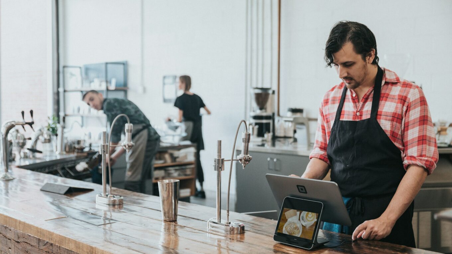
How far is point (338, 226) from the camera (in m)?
1.97
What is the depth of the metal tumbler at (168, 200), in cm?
194.1
